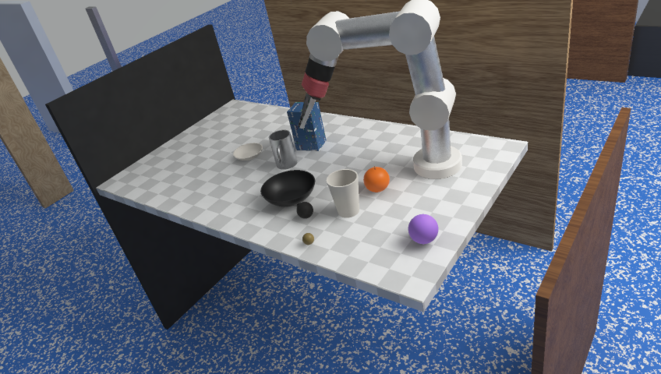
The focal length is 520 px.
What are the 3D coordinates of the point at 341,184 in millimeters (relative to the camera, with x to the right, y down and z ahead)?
(28, -7, 1298)

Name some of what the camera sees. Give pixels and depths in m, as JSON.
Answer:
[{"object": "mug", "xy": [283, 149], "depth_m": 1.497}, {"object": "ball", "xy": [305, 209], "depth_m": 1.287}, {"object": "box", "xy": [311, 131], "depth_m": 1.554}, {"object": "bowl", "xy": [248, 151], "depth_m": 1.661}]

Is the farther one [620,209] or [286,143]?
[620,209]

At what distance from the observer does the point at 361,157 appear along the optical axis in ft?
4.97

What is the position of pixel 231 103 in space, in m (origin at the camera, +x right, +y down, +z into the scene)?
(-0.389, -0.330, 2.030)

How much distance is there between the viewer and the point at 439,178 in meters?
1.35

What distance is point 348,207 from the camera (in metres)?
1.26

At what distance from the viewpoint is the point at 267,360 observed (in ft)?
5.94

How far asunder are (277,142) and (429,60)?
507 millimetres

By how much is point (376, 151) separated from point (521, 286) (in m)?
0.81

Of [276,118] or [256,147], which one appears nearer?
[256,147]

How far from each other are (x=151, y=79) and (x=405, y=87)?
918 millimetres

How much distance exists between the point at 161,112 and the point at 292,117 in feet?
1.77

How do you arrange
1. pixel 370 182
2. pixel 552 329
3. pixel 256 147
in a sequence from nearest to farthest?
pixel 552 329 < pixel 370 182 < pixel 256 147

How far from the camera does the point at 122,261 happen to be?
8.003 feet

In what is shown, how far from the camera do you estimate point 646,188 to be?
2195mm

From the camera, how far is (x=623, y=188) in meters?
2.23

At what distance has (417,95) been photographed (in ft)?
4.13
